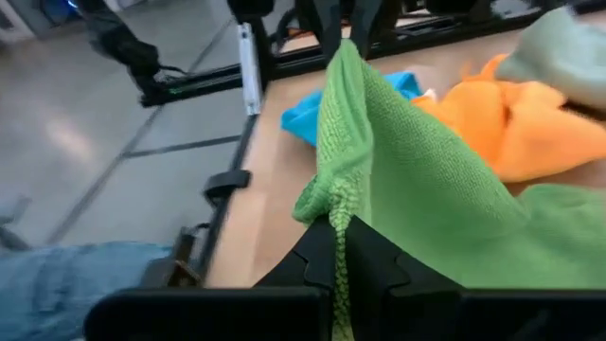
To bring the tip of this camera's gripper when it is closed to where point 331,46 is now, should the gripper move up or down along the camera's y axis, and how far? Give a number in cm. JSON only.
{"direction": "up", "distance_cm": 9.7}

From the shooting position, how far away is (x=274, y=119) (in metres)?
0.47

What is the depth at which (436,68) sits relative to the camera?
45.6 centimetres

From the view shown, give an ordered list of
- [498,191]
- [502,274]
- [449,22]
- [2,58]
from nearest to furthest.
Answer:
[498,191]
[502,274]
[449,22]
[2,58]

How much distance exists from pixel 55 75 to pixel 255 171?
5123 mm

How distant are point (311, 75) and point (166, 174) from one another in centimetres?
162.0

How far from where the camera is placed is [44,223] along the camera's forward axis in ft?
6.11

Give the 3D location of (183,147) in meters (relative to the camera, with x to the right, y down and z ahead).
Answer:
(-0.828, -0.171, 2.091)

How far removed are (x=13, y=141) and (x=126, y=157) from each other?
1.69 metres

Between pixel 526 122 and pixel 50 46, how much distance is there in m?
5.47

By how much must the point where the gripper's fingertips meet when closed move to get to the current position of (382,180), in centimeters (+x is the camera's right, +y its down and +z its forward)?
(3.2, -1.4, 5.9)

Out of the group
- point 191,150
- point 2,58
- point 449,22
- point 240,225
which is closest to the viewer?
point 240,225

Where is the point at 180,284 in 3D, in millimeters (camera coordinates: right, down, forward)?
(-102, 92, 250)

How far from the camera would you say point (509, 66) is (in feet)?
1.10

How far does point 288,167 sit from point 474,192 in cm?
23.4

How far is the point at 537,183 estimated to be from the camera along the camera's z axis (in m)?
0.27

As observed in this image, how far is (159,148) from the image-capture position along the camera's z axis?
7.122ft

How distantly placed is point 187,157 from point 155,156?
0.29m

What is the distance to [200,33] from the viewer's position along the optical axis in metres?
3.46

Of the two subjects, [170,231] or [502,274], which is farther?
[170,231]

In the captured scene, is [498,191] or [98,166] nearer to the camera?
[498,191]

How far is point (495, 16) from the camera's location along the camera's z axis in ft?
1.58

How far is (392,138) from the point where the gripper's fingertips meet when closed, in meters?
0.07

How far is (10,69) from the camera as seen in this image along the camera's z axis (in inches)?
146.81

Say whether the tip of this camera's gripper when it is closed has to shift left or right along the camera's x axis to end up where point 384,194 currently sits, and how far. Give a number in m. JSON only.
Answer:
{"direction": "right", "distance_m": 0.035}

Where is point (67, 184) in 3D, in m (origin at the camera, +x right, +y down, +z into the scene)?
(-1.658, 0.083, 2.128)
